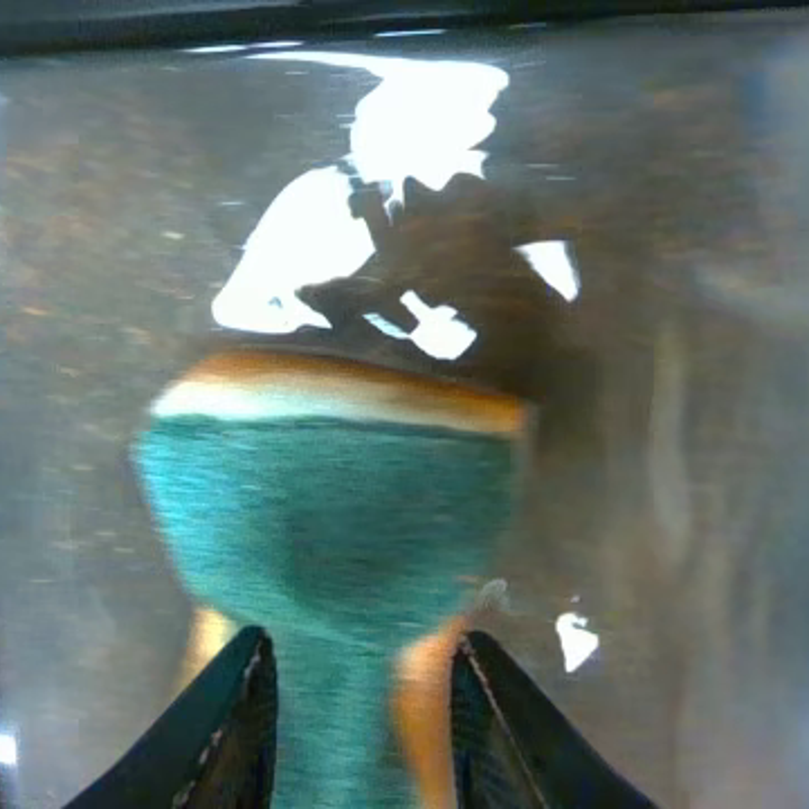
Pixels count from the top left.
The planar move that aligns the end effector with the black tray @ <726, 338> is 0.06 m right and 0.03 m up.
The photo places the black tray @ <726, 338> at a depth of 0.12 m.
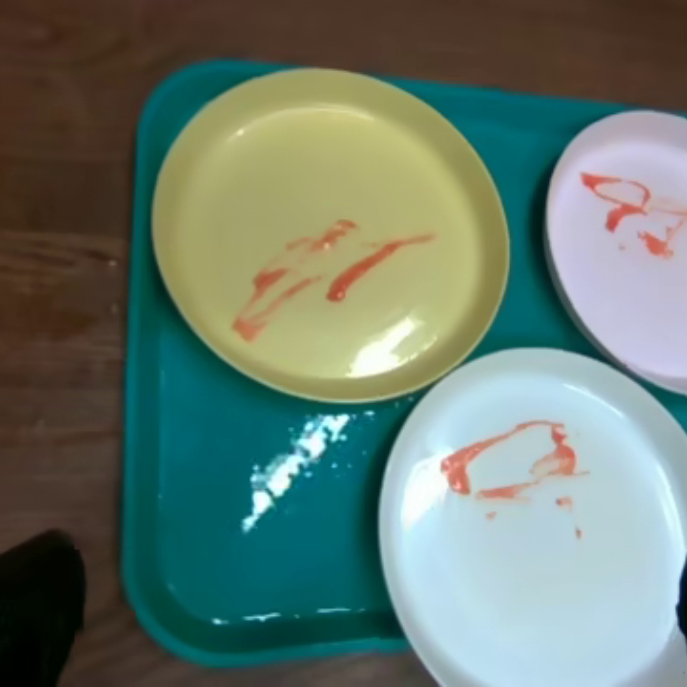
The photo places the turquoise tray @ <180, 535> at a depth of 0.28 m.
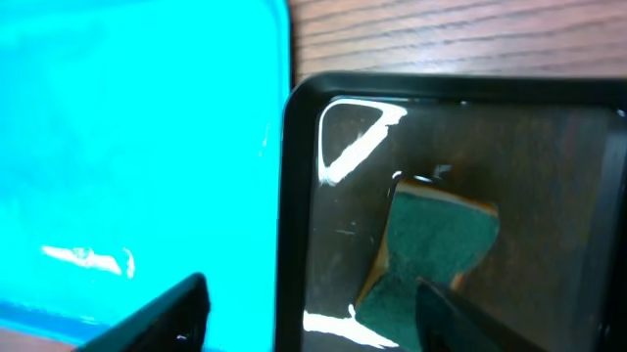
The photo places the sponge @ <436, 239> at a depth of 0.17 m.
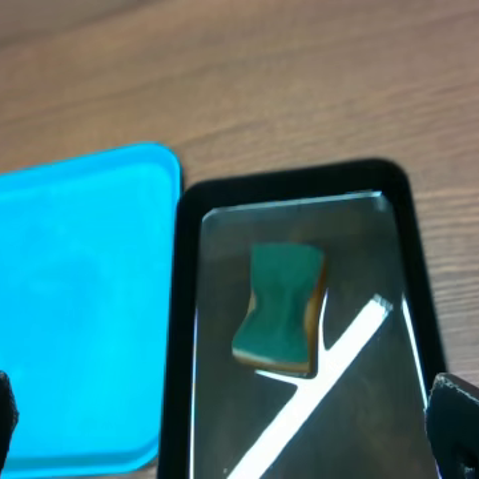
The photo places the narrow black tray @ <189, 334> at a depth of 0.35 m.
